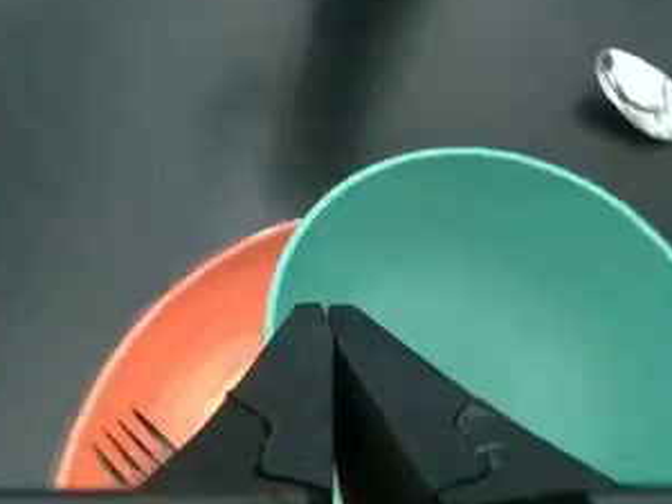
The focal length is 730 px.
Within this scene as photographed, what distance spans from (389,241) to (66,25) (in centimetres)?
24.7

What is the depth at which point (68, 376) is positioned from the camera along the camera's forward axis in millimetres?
307

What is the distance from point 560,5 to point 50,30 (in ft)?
1.01

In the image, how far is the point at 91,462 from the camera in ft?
0.87

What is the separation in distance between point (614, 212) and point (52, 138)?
0.27 meters

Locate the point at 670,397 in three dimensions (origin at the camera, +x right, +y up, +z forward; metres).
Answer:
(0.112, -0.048, 0.259)

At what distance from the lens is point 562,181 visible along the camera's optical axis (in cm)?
27.8

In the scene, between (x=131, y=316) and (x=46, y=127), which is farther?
(x=46, y=127)

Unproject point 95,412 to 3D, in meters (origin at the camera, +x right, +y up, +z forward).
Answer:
(-0.092, -0.061, 0.273)

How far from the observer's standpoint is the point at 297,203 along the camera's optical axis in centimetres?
36.4

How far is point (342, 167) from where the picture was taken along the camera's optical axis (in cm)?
37.8

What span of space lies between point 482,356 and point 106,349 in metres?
0.16

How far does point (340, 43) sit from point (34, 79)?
175mm

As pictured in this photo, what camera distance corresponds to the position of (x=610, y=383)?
0.28 metres

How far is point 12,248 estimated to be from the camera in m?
0.33

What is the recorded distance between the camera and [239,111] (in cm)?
38.8

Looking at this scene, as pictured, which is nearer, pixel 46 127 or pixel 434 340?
pixel 434 340

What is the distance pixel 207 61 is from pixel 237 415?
14.01 inches

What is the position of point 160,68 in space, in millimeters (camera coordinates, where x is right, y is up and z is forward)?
(-99, 103, 397)

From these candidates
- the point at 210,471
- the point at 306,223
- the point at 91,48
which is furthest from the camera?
the point at 91,48

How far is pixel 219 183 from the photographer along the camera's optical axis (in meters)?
0.36

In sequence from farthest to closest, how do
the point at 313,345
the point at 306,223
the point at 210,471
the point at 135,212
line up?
the point at 135,212 > the point at 306,223 > the point at 313,345 > the point at 210,471

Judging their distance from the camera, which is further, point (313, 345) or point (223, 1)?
point (223, 1)
